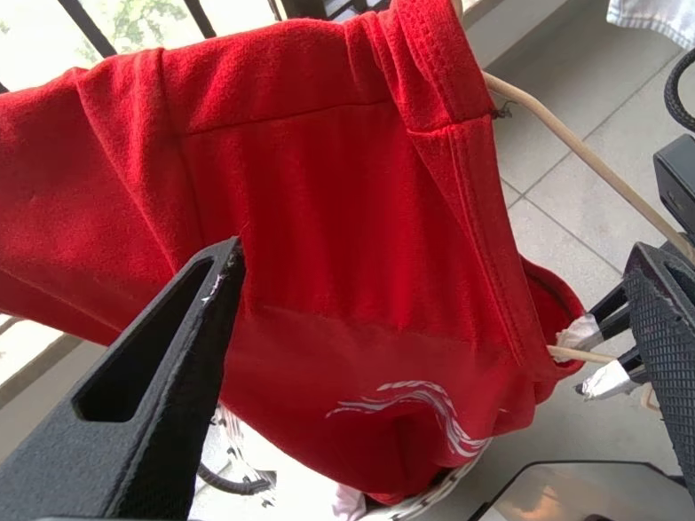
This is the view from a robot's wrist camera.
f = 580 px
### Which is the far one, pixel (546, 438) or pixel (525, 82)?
Pixel (525, 82)

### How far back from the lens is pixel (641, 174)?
1.15 metres

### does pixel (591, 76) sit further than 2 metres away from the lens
No

